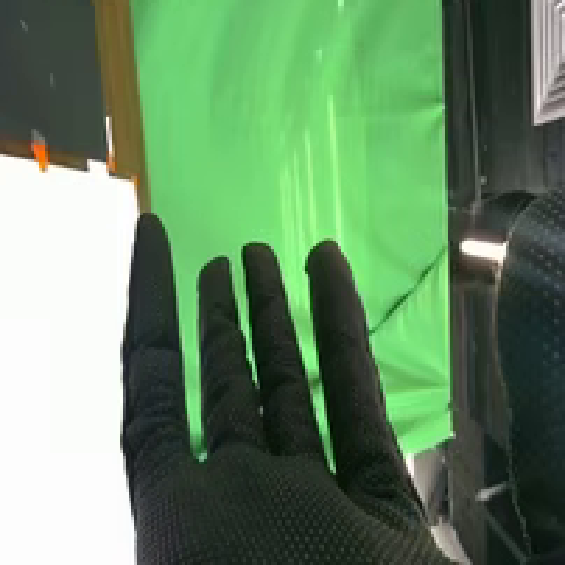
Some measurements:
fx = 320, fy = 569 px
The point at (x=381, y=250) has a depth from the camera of 1.41m.
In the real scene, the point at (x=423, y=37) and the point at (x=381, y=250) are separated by 0.57m, point to point.
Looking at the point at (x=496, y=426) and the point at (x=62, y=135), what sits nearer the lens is the point at (x=62, y=135).
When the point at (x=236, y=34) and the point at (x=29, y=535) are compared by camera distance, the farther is the point at (x=236, y=34).
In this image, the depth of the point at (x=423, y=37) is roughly 1.40m.
